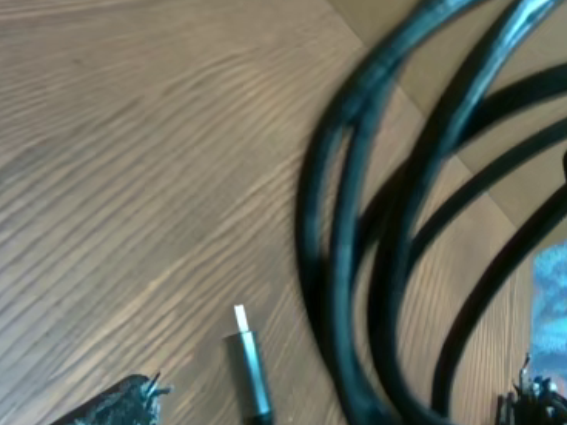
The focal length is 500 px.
Measure the straight-line distance from the surface at column 541, row 177 to the surface at column 50, row 168.
767 millimeters
Can you tell how far the surface at column 409, row 310 is from the camera?
534 millimeters
Along the viewing direction, how far away is the surface at column 541, row 177?
827 millimeters
how far apart the surface at column 409, row 310 and the surface at column 114, row 361
324 millimeters
Which one is less deep in the scene, the surface at column 302, row 130 or the surface at column 125, row 37?
the surface at column 125, row 37
how far is the surface at column 325, row 91 from the surface at column 302, row 130 in real life
109 millimeters
please estimate depth for the surface at column 114, row 361
316 millimeters
Which sits in front relative to the camera, the surface at column 325, row 91 or the surface at column 50, row 168?
the surface at column 50, row 168
